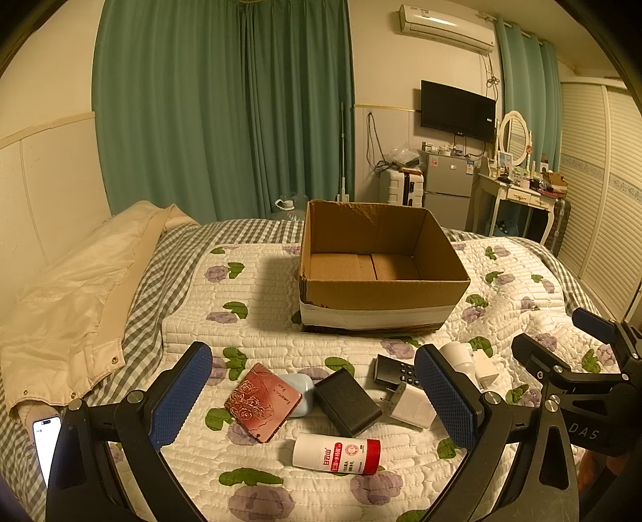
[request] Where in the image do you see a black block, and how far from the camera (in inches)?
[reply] <347, 402>, 8.3 inches
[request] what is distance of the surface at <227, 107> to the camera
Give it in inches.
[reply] 57.2 inches
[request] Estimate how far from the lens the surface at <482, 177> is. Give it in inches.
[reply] 64.1 inches
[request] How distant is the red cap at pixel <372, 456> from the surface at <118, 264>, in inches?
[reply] 23.6 inches
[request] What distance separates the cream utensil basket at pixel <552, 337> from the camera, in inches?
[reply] I don't see any cream utensil basket in this image.
